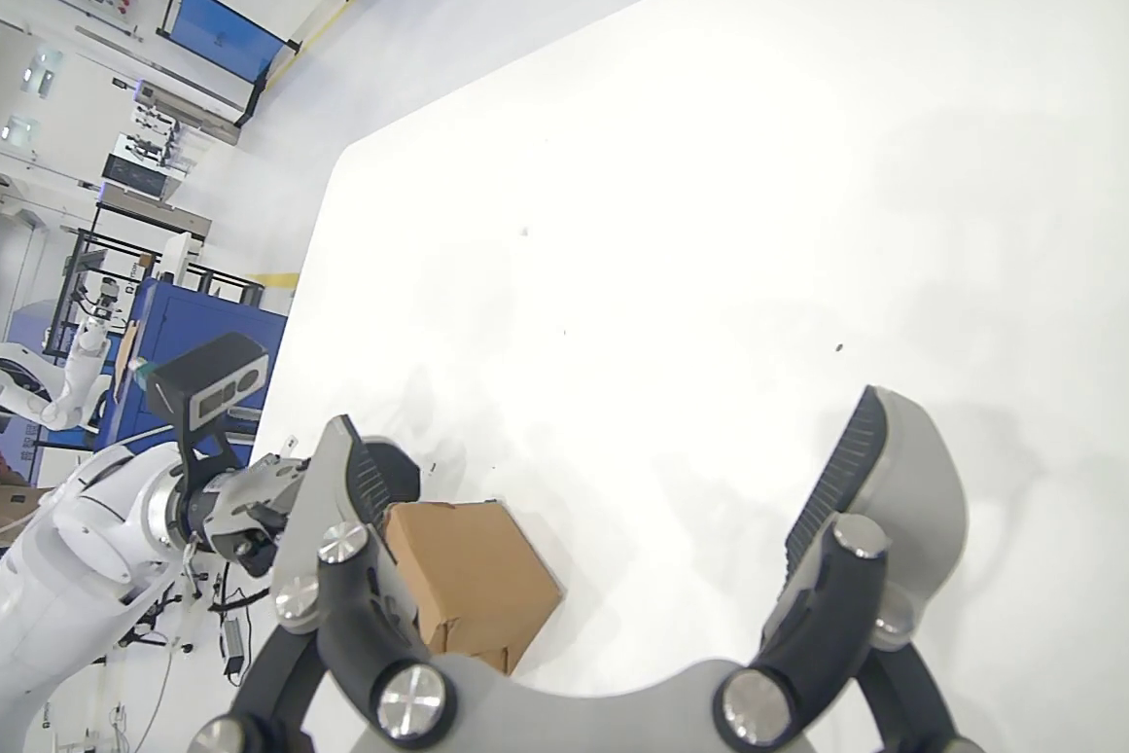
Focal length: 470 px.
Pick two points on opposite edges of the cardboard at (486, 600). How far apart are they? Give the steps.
Real size ≈ 10.7 cm
Opposite edges: (449, 504), (513, 670)
Size in pixels = √((513 - 449)² + (670 - 504)²) = 178 px
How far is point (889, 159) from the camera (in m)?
0.214
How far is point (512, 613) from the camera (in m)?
0.250
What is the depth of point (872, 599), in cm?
6.5
